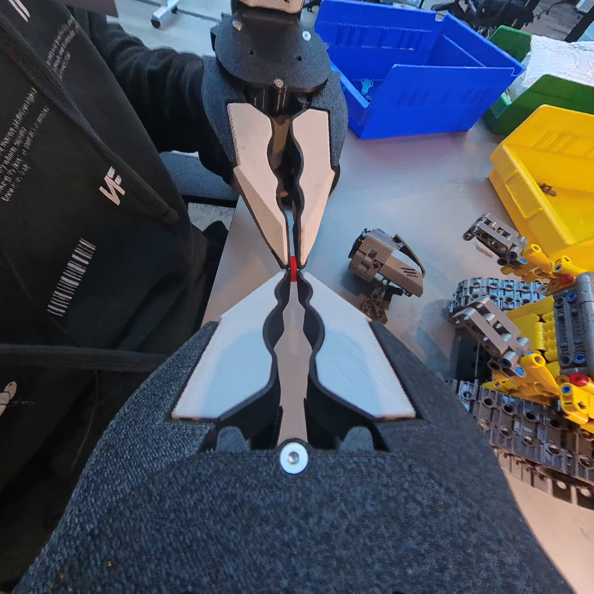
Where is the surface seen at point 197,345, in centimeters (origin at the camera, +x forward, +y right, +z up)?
(8.4, -3.4, -1.6)

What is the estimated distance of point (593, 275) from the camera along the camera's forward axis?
0.169m

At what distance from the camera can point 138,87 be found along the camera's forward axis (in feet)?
0.791

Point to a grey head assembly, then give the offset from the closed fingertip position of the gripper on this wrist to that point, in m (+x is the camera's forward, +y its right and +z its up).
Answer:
(385, 270), offset (0.051, 0.073, 0.007)

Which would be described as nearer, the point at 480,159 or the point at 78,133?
the point at 78,133

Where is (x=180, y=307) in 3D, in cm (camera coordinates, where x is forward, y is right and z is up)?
(20.9, -9.8, -0.9)

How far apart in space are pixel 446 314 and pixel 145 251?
0.299 metres

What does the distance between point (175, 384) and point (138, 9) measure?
3284 millimetres

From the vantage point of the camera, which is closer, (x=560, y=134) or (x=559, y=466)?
(x=559, y=466)

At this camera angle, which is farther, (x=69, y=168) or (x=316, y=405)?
(x=69, y=168)

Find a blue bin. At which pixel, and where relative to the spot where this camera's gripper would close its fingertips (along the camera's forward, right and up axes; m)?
(418, 74), offset (0.181, 0.162, 0.284)

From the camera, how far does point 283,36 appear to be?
15.9 cm

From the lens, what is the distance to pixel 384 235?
0.219m

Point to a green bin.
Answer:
(546, 99)

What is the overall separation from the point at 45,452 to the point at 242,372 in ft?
0.500

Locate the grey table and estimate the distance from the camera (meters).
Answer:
[402, 192], 0.367 meters

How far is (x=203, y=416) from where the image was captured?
0.063 m

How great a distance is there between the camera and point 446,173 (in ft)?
1.347

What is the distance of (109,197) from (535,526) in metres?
0.395

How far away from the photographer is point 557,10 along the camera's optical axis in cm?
348.7

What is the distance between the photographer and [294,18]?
16.2 cm

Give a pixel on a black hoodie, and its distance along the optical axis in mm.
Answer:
(80, 192), 145 mm
